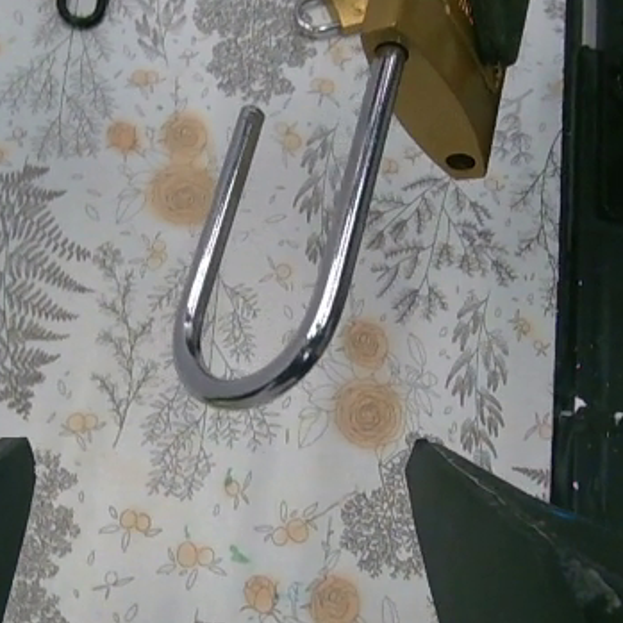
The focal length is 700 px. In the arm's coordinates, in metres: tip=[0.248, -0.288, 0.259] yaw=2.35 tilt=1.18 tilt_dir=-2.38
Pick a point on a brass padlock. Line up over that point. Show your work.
Brass padlock: at (422, 4)
Going straight down, the gripper lands at: (202, 538)
Error right in the image ≈ 0.040 m
Error up in the image ≈ 0.090 m
Image right, in the arm's axes = (cos(yaw), sin(yaw)) = (cos(2.35), sin(2.35)) = (-0.703, 0.711)
Image up, in the arm's axes = (-sin(yaw), cos(yaw)) = (-0.711, -0.703)
Move = error right · image right + error up · image up = 0.040 · (-0.703, 0.711) + 0.090 · (-0.711, -0.703) = (-0.092, -0.035) m
Goal = tip + move = (0.248, -0.288) + (-0.092, -0.035) = (0.156, -0.323) m
Distance to move = √((-0.092)² + (-0.035)²) = 0.098 m
Lined up already (within 0.02 m)? 0.098 ≥ 0.02, so no
